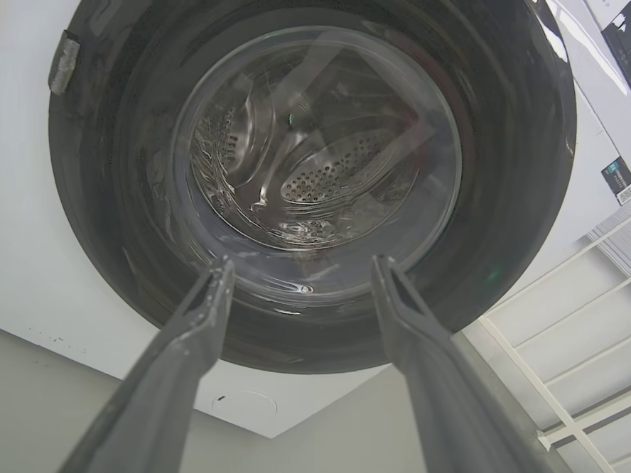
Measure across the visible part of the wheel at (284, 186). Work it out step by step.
Physical size ~ 50.8 cm
Edge pixels: (57, 186), (566, 186)
Size in the image = 566 - 57 = 509 px
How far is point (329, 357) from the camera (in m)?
0.47
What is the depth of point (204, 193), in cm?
43.2
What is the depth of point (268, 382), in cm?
59.1
